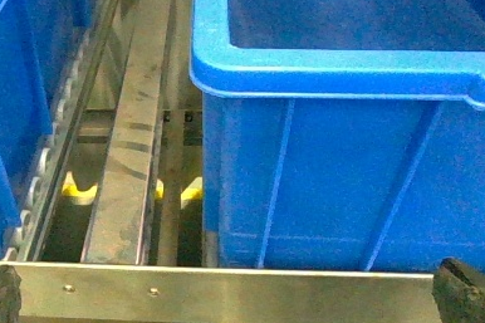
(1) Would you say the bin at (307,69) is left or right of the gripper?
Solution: right
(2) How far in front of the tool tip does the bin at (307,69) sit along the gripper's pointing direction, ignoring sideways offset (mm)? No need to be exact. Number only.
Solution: 118
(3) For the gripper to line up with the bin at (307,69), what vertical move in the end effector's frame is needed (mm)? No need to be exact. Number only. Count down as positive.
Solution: -2
